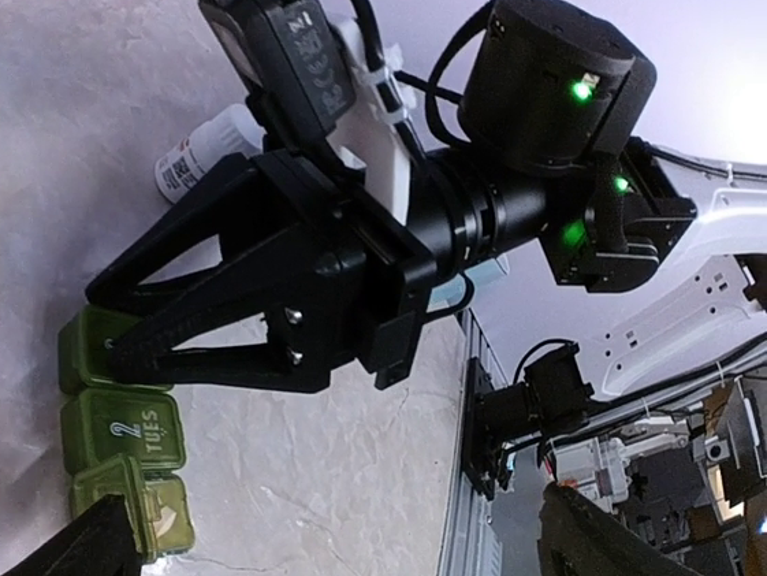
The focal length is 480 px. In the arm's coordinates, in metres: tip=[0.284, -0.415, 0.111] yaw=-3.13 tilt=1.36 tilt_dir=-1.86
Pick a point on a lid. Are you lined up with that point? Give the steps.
Lid: at (175, 537)
Where the gripper would land, going straight down: (101, 550)
Gap right in the image ≈ 0.015 m
Gap up in the image ≈ 0.009 m
Image right, in the arm's axes = (cos(yaw), sin(yaw)) = (cos(-3.13), sin(-3.13)) = (-1.000, -0.012)
Image up, in the arm's axes = (-sin(yaw), cos(yaw)) = (0.012, -1.000)
Move = gap right × image right + gap up × image up = 0.015 × (-1.000, -0.012) + 0.009 × (0.012, -1.000) = (-0.015, -0.009) m
New position = tip + move = (0.284, -0.415) + (-0.015, -0.009) = (0.269, -0.424) m
Length of the move = √((-0.015)² + (-0.009)²) = 0.017 m
Lined up (within 0.02 m)? 0.017 < 0.02, so yes
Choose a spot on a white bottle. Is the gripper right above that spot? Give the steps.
White bottle: at (234, 132)
Where the gripper would land, going straight down: (101, 550)
Gap right in the image ≈ -0.021 m (measured parallel to the ground, though from here the point appears right of the landing spot)
Gap up in the image ≈ 0.178 m
Image right, in the arm's axes = (cos(yaw), sin(yaw)) = (cos(-3.13), sin(-3.13)) = (-1.000, -0.012)
Image up, in the arm's axes = (-sin(yaw), cos(yaw)) = (0.012, -1.000)
Move = gap right × image right + gap up × image up = -0.021 × (-1.000, -0.012) + 0.178 × (0.012, -1.000) = (0.023, -0.178) m
New position = tip + move = (0.284, -0.415) + (0.023, -0.178) = (0.307, -0.593) m
Length of the move = √(0.023² + (-0.178)²) = 0.179 m
Lined up (within 0.02 m)? 0.179 ≥ 0.02, so no
